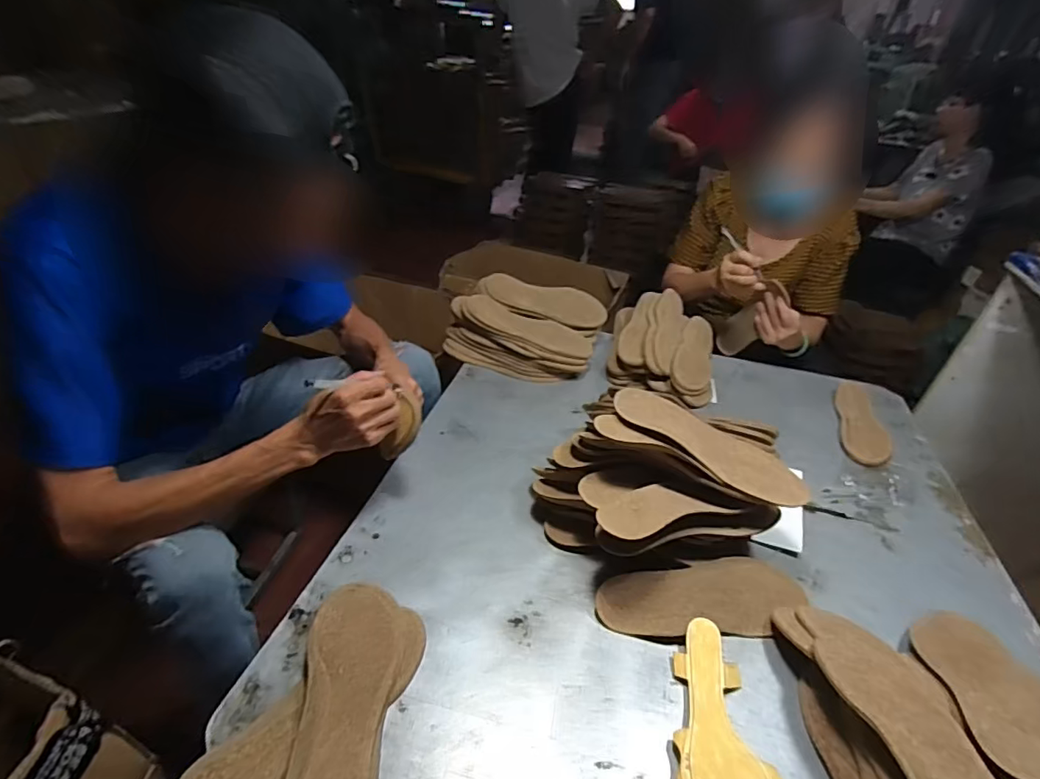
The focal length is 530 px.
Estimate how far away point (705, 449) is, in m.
0.668
